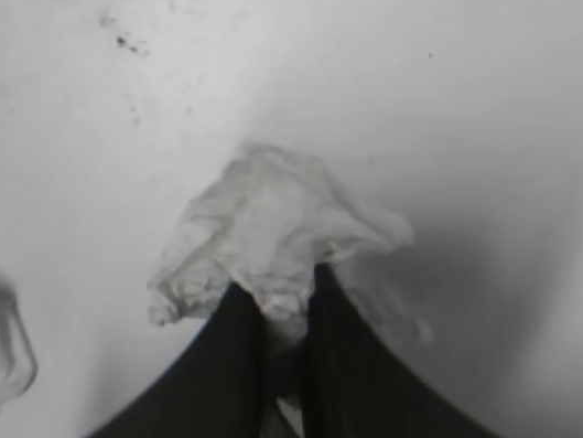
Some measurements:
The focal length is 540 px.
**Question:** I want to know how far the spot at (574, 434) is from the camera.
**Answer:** around 13.7 cm

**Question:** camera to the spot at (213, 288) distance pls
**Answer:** around 11.7 cm

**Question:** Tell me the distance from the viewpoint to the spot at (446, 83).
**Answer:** around 11.7 cm

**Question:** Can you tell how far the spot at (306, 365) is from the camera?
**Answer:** around 10.2 cm

